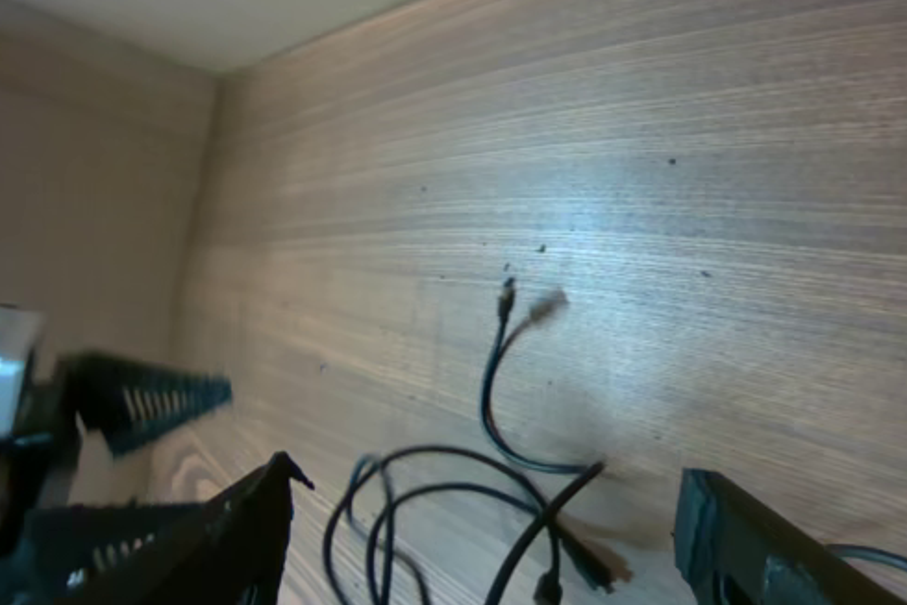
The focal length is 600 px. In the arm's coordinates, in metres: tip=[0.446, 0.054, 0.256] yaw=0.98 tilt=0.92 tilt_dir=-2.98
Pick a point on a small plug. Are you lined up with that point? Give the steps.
Small plug: pixel (548, 587)
Spot straight below the gripper: (861, 433)
Gap right in the image: about -0.194 m
Gap up in the image: about -0.109 m
Image right, in the arm's axes = (cos(yaw), sin(yaw)) = (cos(0.98), sin(0.98)) = (0.557, 0.830)
Image up, in the arm's axes = (-sin(yaw), cos(yaw)) = (-0.830, 0.557)
Move = gap right * image right + gap up * image up = -0.194 * (0.557, 0.830) + (-0.109) * (-0.830, 0.557) = (-0.018, -0.222) m
Target = tip + move = (0.446, 0.054) + (-0.018, -0.222) = (0.428, -0.168) m
Length of the move = sqrt((-0.018)^2 + (-0.222)^2) = 0.223 m
Lined up (within 0.02 m)? 0.223 >= 0.02, so no
